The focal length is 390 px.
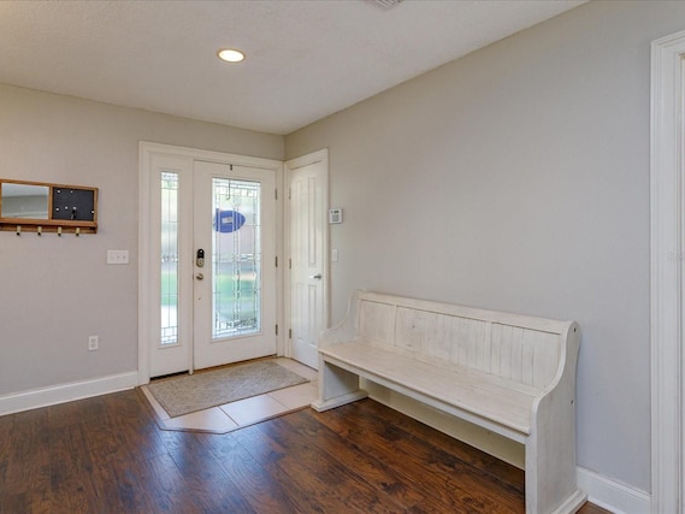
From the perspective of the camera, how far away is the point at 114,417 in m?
2.74

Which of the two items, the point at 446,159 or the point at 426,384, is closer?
the point at 426,384

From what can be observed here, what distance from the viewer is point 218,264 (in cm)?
380

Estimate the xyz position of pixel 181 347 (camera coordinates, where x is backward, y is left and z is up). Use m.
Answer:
(-3.59, 1.52, -0.85)

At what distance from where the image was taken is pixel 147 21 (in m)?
2.01

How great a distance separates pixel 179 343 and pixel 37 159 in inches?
74.1

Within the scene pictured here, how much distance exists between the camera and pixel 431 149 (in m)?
2.68

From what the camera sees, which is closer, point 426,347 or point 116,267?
point 426,347

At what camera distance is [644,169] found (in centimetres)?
176

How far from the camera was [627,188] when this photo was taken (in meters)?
1.82

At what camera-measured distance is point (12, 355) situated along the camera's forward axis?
279 centimetres

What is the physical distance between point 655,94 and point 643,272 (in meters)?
0.77

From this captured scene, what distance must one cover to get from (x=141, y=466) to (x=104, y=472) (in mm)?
186

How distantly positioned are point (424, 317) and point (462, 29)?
5.65ft

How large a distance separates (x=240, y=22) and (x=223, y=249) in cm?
223

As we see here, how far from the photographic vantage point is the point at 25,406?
2.83 metres

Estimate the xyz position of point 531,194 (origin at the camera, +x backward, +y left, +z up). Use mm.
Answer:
(-2165, -1031, 343)

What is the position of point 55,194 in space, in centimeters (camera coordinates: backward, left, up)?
(-291, 221, 48)

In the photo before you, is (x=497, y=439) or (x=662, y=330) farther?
(x=497, y=439)

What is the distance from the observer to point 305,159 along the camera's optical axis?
386cm

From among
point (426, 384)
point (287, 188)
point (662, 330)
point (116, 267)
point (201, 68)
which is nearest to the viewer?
point (662, 330)

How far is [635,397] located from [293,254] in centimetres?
303

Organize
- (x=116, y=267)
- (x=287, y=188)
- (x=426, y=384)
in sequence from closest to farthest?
1. (x=426, y=384)
2. (x=116, y=267)
3. (x=287, y=188)
